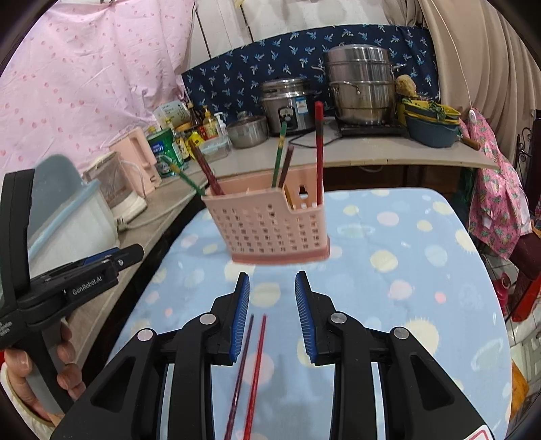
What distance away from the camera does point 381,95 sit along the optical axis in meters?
0.567

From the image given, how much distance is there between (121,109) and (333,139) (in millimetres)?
891

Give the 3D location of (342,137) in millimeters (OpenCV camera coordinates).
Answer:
(270, -342, 720)

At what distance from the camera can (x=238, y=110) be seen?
110.3cm

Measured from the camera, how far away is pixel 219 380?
0.725 ft

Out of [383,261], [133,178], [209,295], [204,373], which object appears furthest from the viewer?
[133,178]

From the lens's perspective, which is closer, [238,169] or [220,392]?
[220,392]

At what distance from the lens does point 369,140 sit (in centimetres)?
65.7

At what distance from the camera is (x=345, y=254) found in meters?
0.343

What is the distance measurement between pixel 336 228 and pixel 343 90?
1.815 feet

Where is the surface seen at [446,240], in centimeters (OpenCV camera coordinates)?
(32.4, 2.4, 28.9)

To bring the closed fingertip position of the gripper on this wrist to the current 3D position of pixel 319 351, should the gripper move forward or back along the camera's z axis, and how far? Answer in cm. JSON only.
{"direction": "back", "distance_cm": 6.6}

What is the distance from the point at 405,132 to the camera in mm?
624

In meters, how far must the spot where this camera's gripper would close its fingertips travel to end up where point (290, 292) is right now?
0.195

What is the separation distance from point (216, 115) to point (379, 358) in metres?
1.229

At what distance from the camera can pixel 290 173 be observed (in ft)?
1.061

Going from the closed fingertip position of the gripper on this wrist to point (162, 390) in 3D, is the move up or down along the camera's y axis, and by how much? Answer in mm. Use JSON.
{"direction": "down", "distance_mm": 20}

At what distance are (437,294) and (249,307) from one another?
0.291 metres

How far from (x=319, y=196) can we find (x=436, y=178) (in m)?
0.647

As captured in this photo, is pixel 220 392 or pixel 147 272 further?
pixel 147 272

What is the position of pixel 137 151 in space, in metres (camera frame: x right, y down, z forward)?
(-0.473, -0.268, 0.590)

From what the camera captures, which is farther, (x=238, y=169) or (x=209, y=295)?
(x=238, y=169)

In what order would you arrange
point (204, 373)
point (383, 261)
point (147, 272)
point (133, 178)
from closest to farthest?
point (204, 373), point (383, 261), point (147, 272), point (133, 178)

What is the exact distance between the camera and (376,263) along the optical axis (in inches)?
12.12

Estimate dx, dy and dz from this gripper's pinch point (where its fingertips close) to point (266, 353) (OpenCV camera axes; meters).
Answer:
(-0.009, 0.131, 0.114)

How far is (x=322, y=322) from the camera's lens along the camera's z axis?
7.7cm

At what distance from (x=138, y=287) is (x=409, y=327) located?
54.3 centimetres
